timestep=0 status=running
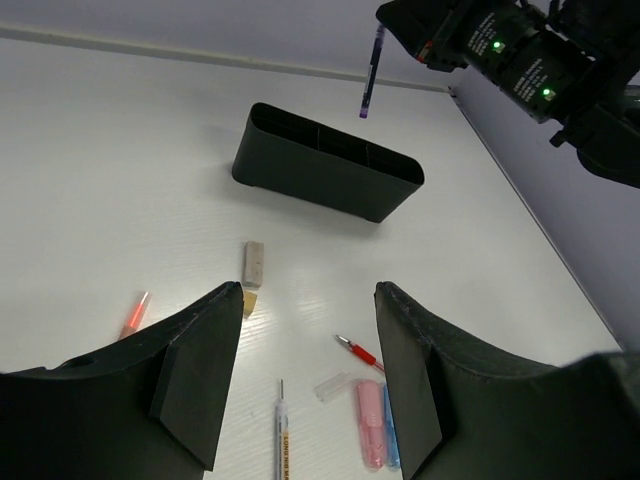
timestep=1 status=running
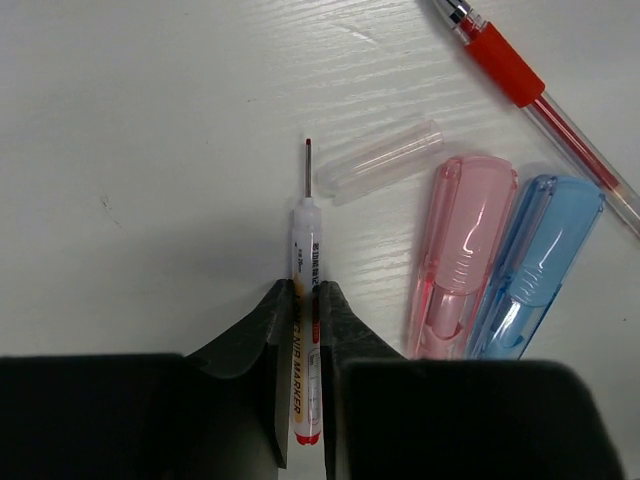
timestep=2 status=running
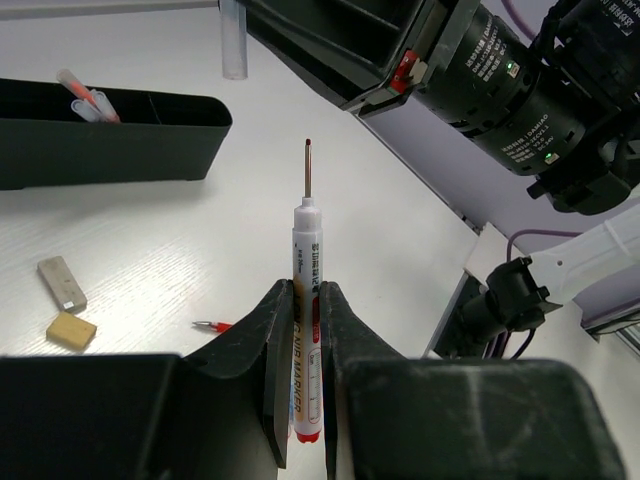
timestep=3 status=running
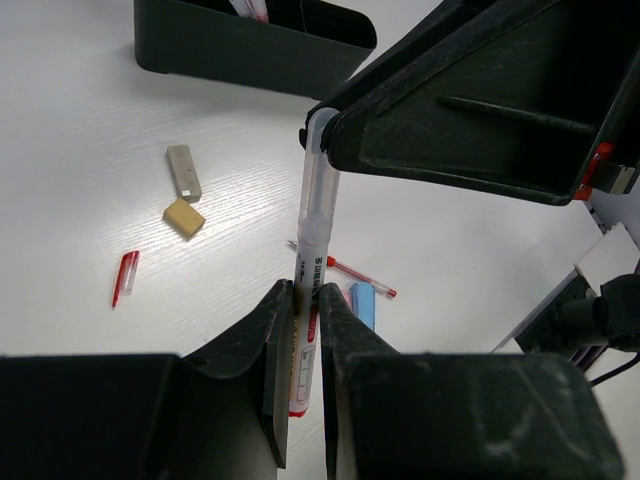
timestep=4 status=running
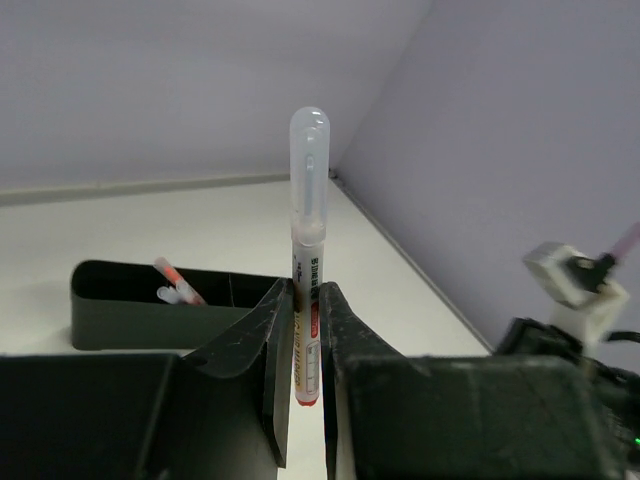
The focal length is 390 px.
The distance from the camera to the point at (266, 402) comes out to 2.8 inches.
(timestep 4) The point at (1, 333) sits 15.4 inches from the camera.
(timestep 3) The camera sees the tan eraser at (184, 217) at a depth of 14.2 inches.
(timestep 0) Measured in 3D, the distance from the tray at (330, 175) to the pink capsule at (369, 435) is 11.8 inches.
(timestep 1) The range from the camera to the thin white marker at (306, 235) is 5.4 inches.
